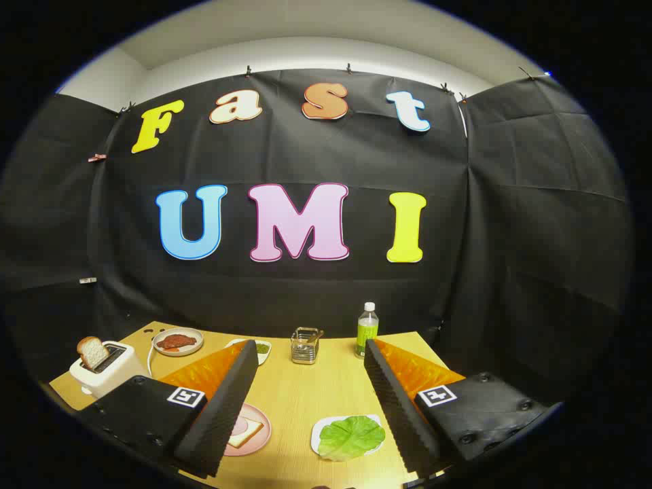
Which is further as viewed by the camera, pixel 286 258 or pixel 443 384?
pixel 286 258

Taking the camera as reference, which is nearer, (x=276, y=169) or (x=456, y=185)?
(x=276, y=169)

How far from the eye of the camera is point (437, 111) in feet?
2.933

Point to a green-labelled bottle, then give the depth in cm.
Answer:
[367, 330], 62.1 cm

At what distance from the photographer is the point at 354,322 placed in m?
0.879

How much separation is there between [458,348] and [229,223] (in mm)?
1277

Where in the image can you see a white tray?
(318, 428)

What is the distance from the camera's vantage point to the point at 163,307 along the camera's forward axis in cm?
80.0

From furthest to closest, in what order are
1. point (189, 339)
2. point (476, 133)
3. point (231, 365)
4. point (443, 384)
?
1. point (476, 133)
2. point (189, 339)
3. point (231, 365)
4. point (443, 384)

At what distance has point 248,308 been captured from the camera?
0.828 m

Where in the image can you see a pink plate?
(259, 437)

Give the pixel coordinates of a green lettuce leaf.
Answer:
(350, 437)

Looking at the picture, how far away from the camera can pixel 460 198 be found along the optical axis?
92.8cm

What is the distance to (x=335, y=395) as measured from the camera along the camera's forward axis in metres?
0.449

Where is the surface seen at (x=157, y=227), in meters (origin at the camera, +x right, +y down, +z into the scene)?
(-0.743, -0.098, 0.779)

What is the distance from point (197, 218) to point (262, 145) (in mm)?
432

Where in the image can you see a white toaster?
[108,370]

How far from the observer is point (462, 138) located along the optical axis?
917mm

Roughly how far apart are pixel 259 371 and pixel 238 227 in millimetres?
597

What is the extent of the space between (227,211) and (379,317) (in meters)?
0.810

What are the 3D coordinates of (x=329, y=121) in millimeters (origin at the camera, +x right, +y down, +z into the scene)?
(19, -621, 839)

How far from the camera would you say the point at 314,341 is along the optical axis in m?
0.626

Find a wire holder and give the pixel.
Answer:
[305, 345]
